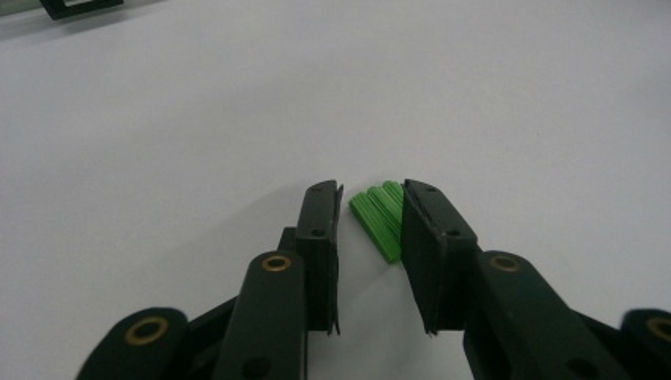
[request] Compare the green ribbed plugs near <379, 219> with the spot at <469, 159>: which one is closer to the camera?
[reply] The green ribbed plugs near <379, 219>.
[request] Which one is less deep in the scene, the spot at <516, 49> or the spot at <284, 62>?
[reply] The spot at <284, 62>.
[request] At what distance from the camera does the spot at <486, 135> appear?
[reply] 0.145 m.
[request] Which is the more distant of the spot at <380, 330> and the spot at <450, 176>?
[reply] The spot at <450, 176>.
